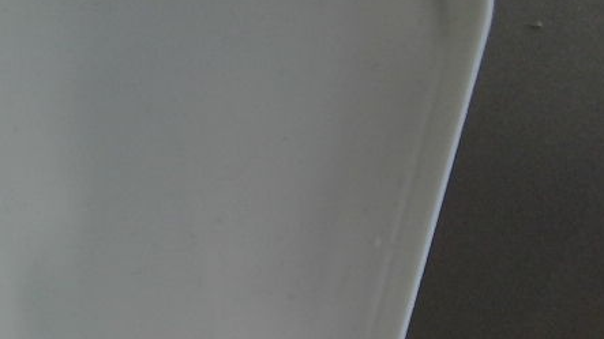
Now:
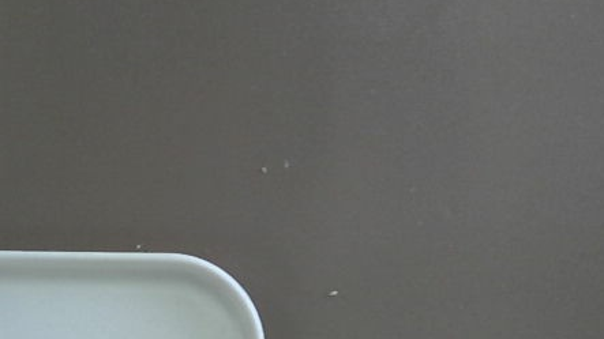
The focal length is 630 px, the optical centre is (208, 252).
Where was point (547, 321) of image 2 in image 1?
out of view
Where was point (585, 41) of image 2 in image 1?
out of view
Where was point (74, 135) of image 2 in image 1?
out of view
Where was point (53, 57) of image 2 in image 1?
out of view
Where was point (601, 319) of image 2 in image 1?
out of view
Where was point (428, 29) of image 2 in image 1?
out of view
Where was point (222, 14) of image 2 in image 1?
out of view
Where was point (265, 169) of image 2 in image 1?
out of view
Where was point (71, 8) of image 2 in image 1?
out of view
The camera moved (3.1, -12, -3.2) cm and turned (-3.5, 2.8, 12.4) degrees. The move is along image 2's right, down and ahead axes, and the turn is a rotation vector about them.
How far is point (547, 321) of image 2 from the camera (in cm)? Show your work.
Same point in image 1: out of view, so can't triangulate
Depth ≈ 22.8 cm
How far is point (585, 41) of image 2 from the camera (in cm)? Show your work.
Same point in image 1: out of view, so can't triangulate
Depth ≈ 22.3 cm
